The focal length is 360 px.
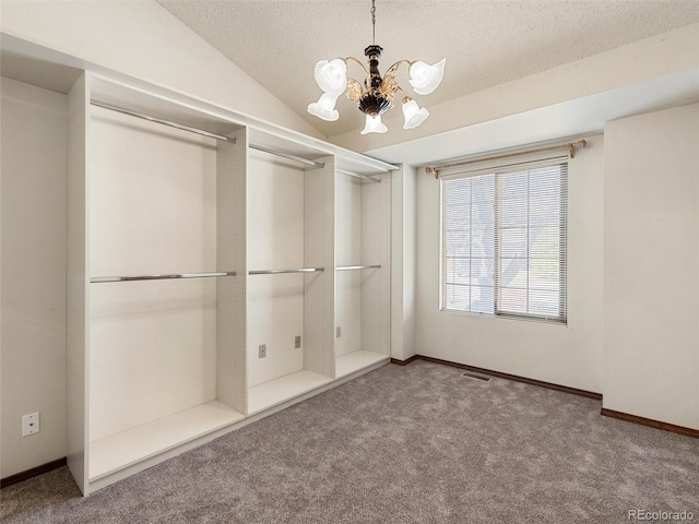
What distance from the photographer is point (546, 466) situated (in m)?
2.12

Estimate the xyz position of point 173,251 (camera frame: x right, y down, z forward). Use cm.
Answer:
(-126, -7, 258)

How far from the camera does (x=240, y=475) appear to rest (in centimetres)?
204

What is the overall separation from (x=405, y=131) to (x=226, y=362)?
8.06 ft

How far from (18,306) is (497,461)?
9.36ft

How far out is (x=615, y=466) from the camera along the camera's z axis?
2.12 meters

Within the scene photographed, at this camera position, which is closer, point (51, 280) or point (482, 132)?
point (51, 280)

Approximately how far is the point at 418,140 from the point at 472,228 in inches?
48.3

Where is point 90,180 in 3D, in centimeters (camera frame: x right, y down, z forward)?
(-146, -46, 205)

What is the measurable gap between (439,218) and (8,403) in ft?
12.3

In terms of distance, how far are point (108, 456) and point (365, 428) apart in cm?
157

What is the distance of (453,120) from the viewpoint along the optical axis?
296 cm

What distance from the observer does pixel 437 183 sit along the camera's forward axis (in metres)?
4.08

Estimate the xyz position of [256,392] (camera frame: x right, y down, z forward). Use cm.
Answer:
(-77, 108, 301)

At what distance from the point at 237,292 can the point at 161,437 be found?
102cm

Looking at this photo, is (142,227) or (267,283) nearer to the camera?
(142,227)

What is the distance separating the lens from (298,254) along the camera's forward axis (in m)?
3.54

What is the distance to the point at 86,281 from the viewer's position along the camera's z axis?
6.09ft

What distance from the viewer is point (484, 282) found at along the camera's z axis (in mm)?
3836

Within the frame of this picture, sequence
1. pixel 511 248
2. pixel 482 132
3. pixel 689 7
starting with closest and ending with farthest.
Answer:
pixel 689 7, pixel 482 132, pixel 511 248

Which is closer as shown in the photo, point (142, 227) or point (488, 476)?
point (488, 476)

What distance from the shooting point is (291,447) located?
2.34 meters

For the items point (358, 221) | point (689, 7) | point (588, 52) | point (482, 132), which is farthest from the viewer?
point (358, 221)
